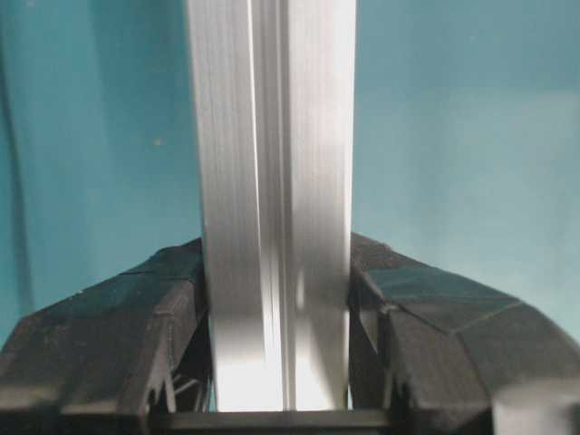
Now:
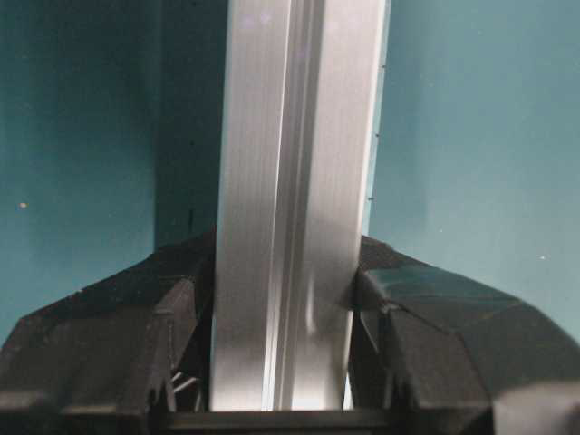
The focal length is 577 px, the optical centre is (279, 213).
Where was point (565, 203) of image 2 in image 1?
[437, 122]
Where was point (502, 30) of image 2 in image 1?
[390, 36]
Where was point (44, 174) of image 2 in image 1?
[169, 134]
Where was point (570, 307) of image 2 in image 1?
[449, 178]
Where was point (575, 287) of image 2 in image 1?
[450, 167]
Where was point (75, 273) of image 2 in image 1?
[187, 184]
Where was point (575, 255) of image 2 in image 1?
[447, 149]
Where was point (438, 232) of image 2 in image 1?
[371, 144]
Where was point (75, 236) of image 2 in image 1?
[186, 164]
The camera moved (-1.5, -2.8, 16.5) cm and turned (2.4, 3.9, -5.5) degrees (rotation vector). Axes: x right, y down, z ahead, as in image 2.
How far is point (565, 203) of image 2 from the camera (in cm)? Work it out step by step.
Same point in image 1: (437, 122)
Lens distortion: small
Without the rotation = (437, 122) rotated by (-2.4, -3.9, 5.5) degrees = (401, 161)
Disparity in x = 401 − 565 = -164 px
Pixels from centre = 401 − 279 = 122 px
Depth = (focal length × move right − pixels from centre × move ahead) ÷ disparity = (577 × (-1.5) − 122 × 16.5) ÷ (-164) = (-865.5 − 2013) ÷ (-164) = -2878.5 ÷ (-164) = 17.6 cm
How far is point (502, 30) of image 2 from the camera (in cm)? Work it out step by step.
Same point in image 1: (390, 36)
Lens distortion: small
Without the rotation = (390, 36) rotated by (-2.4, -3.9, 5.5) degrees = (364, 73)
Disparity in x = 364 − 502 = -138 px
Pixels from centre = 364 − 279 = 85 px
Depth = (focal length × move right − pixels from centre × move ahead) ÷ disparity = (577 × (-1.5) − 85 × 16.5) ÷ (-138) = (-865.5 − 1402.5) ÷ (-138) = -2268 ÷ (-138) = 16.4 cm
